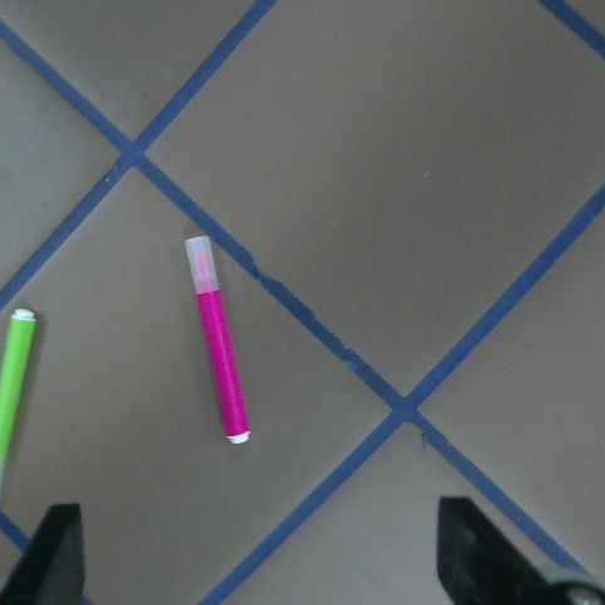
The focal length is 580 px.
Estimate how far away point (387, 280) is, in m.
0.363
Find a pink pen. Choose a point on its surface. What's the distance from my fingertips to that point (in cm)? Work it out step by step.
Where the fingertips would meet: at (257, 517), depth: about 16.0 cm
Pink pen: at (198, 246), depth: about 36.6 cm
Ahead = object depth - fingertip depth = 36.6 - 16.0 = 20.6 cm
Right of the fingertips: about -2.3 cm
Down from the fingertips: about -9.3 cm
Straight-line distance = sqrt(ahead^2 + right^2 + down^2) = sqrt(20.6^2 + (-2.3)^2 + (-9.3)^2) = 22.7 cm
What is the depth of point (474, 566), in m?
0.125
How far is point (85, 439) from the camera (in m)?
0.384
